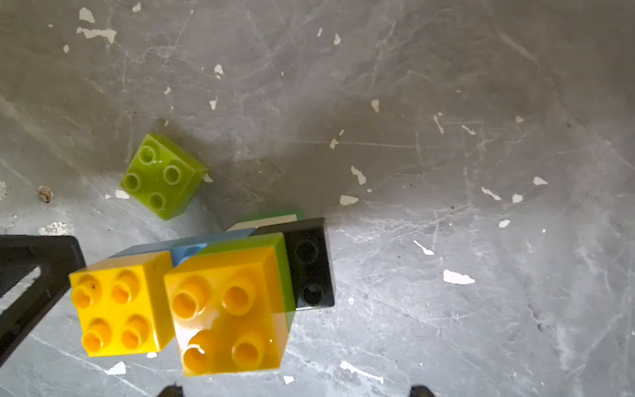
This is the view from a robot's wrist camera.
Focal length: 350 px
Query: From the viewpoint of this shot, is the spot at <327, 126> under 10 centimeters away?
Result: no
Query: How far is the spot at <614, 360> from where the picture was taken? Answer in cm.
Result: 19.9 centimeters
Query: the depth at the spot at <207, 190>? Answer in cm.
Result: 19.8 centimeters
